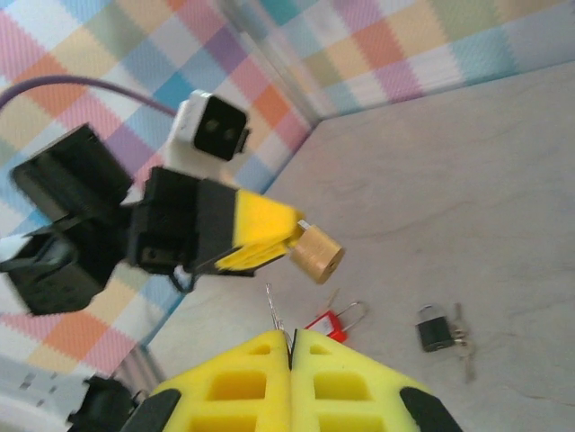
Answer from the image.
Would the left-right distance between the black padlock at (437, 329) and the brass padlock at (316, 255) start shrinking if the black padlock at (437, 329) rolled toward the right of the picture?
no

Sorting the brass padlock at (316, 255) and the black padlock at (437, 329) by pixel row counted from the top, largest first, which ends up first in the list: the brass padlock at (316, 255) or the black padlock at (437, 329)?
the black padlock

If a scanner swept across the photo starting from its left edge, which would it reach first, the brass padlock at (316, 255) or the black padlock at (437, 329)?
the brass padlock

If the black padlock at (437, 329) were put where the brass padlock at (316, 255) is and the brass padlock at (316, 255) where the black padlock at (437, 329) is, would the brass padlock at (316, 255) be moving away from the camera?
yes

